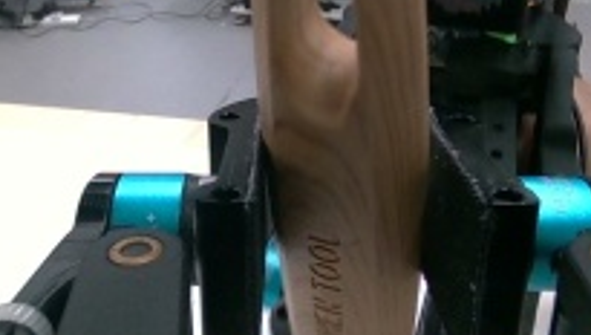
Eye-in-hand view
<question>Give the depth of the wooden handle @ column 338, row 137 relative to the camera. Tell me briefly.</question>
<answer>Roughly 8.6 cm from the viewpoint.</answer>
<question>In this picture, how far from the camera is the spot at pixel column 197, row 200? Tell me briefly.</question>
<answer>Looks like 7.7 cm.</answer>
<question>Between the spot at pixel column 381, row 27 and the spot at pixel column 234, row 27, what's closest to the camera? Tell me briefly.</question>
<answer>The spot at pixel column 381, row 27 is the nearer one.</answer>
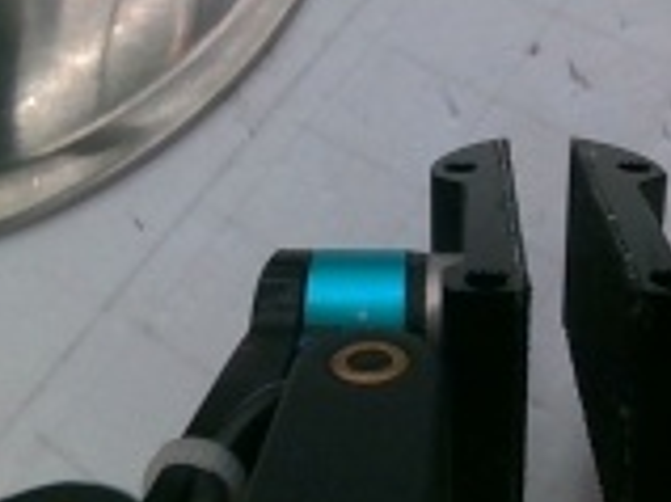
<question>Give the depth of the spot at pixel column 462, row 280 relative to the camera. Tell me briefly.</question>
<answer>Roughly 7.5 cm from the viewpoint.</answer>
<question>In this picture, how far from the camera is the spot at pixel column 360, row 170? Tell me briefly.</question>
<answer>Looks like 14.4 cm.</answer>
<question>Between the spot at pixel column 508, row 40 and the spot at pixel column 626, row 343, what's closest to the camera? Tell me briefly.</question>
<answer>The spot at pixel column 626, row 343 is the nearer one.</answer>
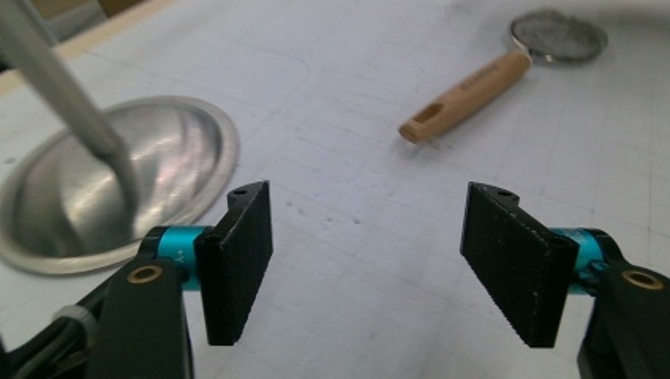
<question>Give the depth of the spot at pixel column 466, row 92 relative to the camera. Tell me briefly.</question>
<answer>Roughly 21.2 cm from the viewpoint.</answer>
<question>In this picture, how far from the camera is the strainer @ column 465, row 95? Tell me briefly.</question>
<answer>Looks like 21.0 cm.</answer>
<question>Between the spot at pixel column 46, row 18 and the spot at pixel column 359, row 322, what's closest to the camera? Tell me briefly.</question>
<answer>The spot at pixel column 359, row 322 is the nearer one.</answer>
